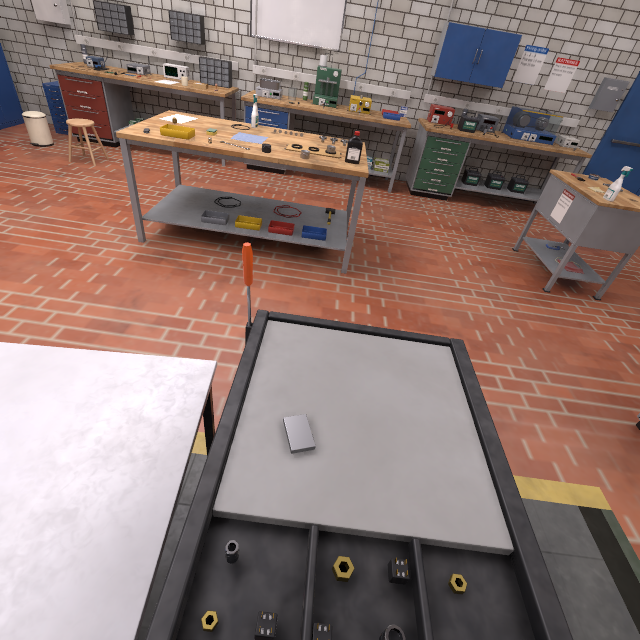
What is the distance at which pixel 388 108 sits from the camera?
5.22 metres

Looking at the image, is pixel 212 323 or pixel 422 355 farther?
pixel 212 323

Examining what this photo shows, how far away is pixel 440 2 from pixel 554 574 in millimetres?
5804

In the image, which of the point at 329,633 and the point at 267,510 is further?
the point at 267,510

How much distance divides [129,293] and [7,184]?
2495 mm

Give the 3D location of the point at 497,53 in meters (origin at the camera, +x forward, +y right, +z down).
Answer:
(4.524, 2.193, -3.293)

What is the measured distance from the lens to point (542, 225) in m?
5.07

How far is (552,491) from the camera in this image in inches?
74.21

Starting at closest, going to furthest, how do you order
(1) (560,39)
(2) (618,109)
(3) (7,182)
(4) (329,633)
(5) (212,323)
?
1. (4) (329,633)
2. (5) (212,323)
3. (3) (7,182)
4. (1) (560,39)
5. (2) (618,109)

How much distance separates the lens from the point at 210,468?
0.67 m

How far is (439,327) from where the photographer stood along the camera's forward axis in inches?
113.04

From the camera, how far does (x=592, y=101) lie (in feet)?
16.38

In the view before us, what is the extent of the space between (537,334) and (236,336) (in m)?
2.39

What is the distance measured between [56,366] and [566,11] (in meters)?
6.41

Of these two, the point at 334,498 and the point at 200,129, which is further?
the point at 200,129

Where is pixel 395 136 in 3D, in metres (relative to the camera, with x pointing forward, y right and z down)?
(5.356, 1.104, -2.684)

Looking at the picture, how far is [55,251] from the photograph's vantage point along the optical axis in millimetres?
2975

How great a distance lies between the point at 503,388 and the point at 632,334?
1.70 metres

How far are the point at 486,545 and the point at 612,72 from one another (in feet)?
21.57

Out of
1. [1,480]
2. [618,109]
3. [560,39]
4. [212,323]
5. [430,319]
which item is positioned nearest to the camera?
[1,480]

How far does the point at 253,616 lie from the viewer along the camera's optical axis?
53.6 cm

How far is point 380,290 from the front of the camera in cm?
317.9

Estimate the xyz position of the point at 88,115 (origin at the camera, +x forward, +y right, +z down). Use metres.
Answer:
(4.904, -3.101, -2.739)
